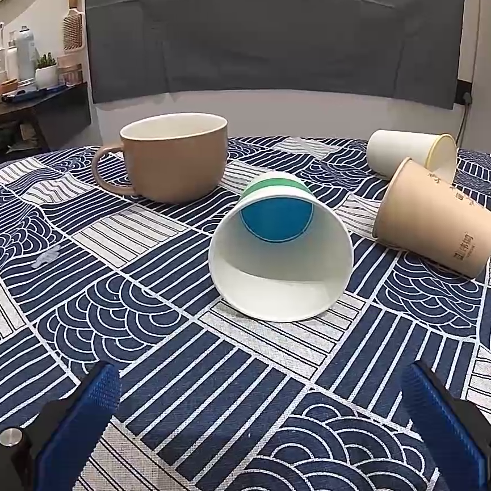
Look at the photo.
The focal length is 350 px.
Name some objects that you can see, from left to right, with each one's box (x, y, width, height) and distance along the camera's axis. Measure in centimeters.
1. small potted plant: [35, 53, 23, 36]; 75.2 cm
2. brown ceramic mug: [92, 112, 136, 91]; 26.8 cm
3. white paper cup: [209, 173, 144, 149]; 21.6 cm
4. white paper cup: [367, 130, 91, 53]; 35.3 cm

